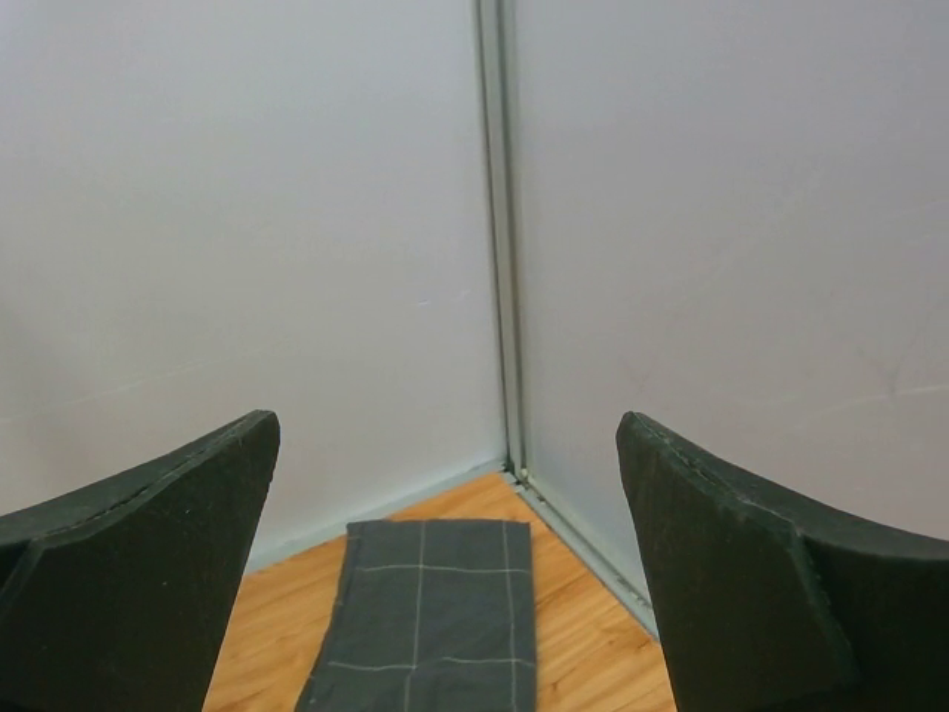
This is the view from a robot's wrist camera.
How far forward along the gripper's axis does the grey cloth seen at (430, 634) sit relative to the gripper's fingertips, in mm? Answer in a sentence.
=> To be level with the grey cloth seen at (430, 634), the gripper must still advance 58 mm.
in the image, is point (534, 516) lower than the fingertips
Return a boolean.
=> True.
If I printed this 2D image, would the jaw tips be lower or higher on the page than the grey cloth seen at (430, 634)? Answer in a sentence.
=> The jaw tips are higher in the 2D image.
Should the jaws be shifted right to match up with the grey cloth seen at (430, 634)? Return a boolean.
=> false
